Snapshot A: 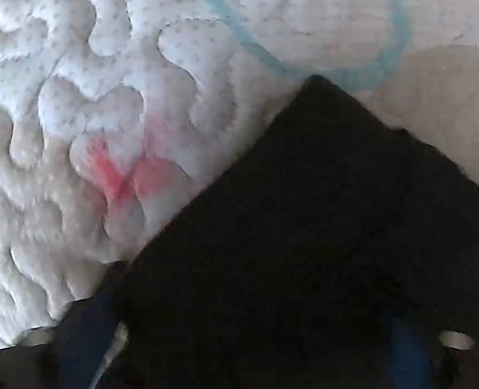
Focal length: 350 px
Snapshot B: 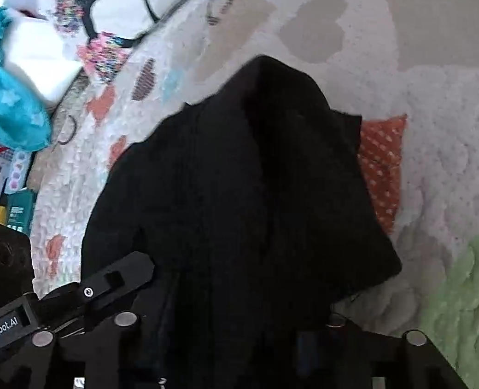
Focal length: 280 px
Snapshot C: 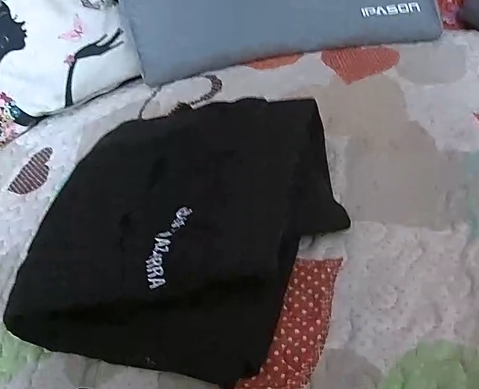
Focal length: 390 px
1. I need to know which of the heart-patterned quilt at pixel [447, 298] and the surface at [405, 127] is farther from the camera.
It's the surface at [405, 127].
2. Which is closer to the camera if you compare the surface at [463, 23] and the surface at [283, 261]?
The surface at [283, 261] is closer to the camera.
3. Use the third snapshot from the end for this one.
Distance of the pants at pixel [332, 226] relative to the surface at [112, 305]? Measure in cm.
Looks like 7.4 cm.
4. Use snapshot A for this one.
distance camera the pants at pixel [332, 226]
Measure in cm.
It's about 10.2 cm away.
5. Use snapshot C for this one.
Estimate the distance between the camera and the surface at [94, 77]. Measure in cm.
It's roughly 48.4 cm from the lens.
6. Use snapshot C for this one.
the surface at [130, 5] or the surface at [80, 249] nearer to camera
The surface at [80, 249] is the nearer one.
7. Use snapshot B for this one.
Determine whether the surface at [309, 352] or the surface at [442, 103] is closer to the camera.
The surface at [309, 352], it seems.
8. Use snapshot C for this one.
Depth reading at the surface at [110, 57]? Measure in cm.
Roughly 47.7 cm.
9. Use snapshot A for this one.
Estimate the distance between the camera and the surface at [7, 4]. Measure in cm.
The depth is 8.5 cm.
